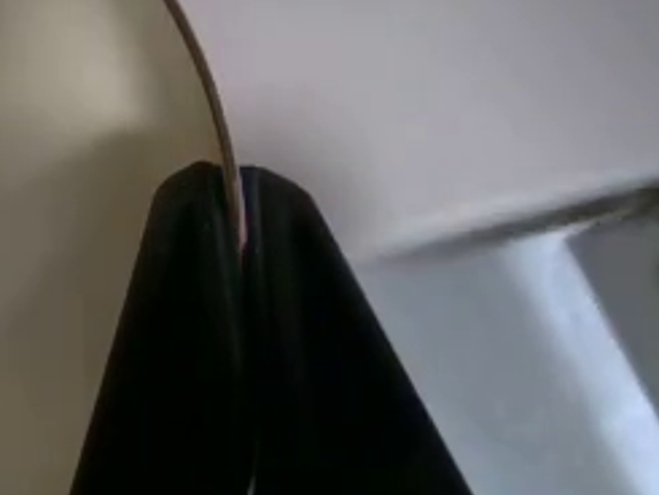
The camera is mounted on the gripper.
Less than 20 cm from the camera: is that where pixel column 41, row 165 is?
Yes.
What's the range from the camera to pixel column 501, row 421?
Somewhere near 58.2 cm.
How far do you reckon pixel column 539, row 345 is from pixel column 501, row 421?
The distance is about 5.3 cm.
